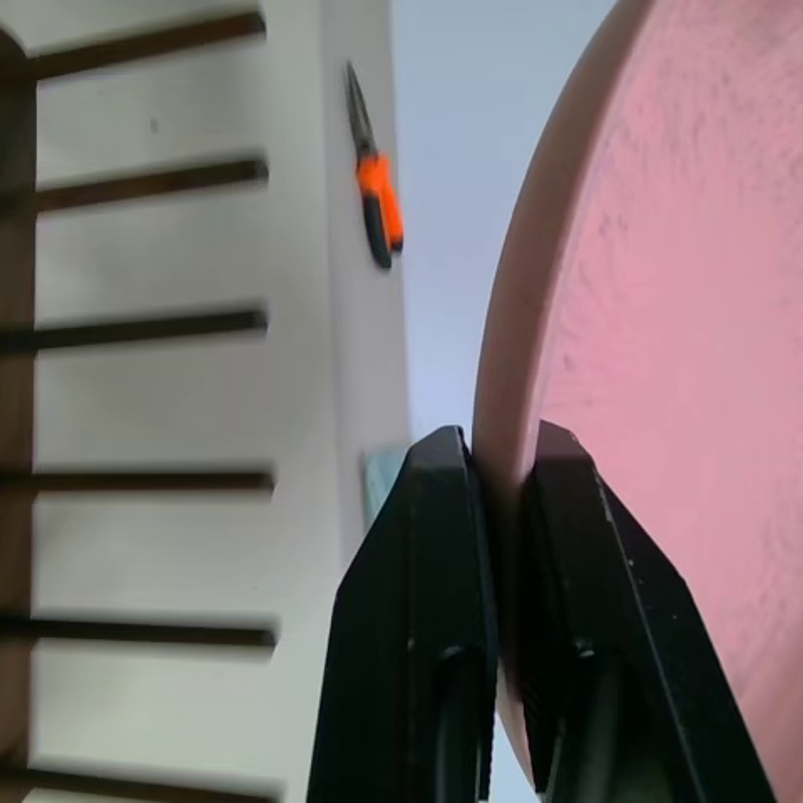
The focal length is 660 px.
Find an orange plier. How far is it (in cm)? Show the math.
Pixel: (382, 216)
Opposite edges: (360, 87), (391, 265)
Apparent size = √((391 - 360)² + (265 - 87)²) = 181 px
Physical size ≈ 14.8 cm
Distance from the camera = focal length · physical size / apparent size = 660 · 14.8 / 181 = 54.0 cm
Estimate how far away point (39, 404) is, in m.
0.204
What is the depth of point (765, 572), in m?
0.183
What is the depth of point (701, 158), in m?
0.133
